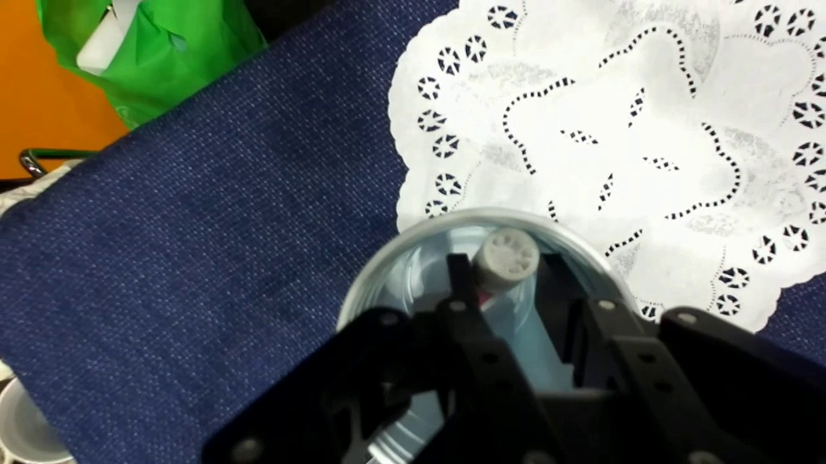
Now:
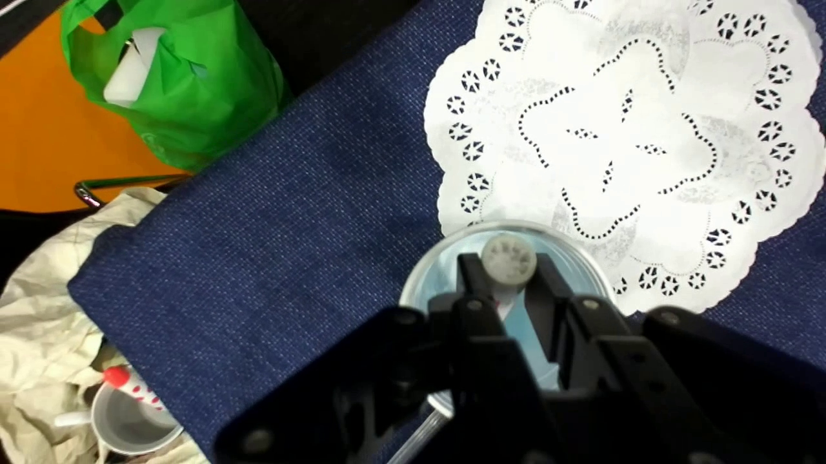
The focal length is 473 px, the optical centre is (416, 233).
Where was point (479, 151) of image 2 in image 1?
[452, 146]
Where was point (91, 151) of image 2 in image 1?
[65, 121]
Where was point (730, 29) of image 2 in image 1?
[770, 25]
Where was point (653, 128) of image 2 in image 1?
[665, 138]
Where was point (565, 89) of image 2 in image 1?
[563, 80]
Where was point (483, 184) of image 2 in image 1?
[453, 188]
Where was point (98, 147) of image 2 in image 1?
[72, 118]
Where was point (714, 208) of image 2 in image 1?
[731, 242]
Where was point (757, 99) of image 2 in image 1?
[796, 114]
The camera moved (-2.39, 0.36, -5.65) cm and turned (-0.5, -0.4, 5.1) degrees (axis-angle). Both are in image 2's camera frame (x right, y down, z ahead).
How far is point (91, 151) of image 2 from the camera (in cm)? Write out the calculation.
Match in image 1: (65, 121)
Lens distortion: small
With the camera's turn undone = (65, 121) rotated by (0.5, 0.4, -5.1) degrees = (61, 149)
Disparity in x = 61 − 91 = -30 px
Pixels from centre = 61 − 416 = -355 px
Depth = (focal length × move right − pixels from centre × move ahead) / disparity = (473 × (-2.39) − (-355) × (-5.65)) / (-30) = (-1130.47 − 2005.75) / (-30) = -3136.22 / (-30) = 104.5 cm
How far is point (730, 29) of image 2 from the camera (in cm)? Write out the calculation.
Match in image 1: (770, 25)
Lens distortion: small
With the camera's turn undone = (770, 25) rotated by (0.5, 0.4, -5.1) degrees = (756, -12)
Disparity in y = -12 − 29 = -41 px
Pixels from centre = -12 − 233 = -245 px
Depth = (focal length × move down − pixels from centre × move ahead) / disparity = (473 × 0.36 − (-245) × (-5.65)) / (-41) = (170.28 − 1384.25) / (-41) = -1213.97 / (-41) = 29.6 cm
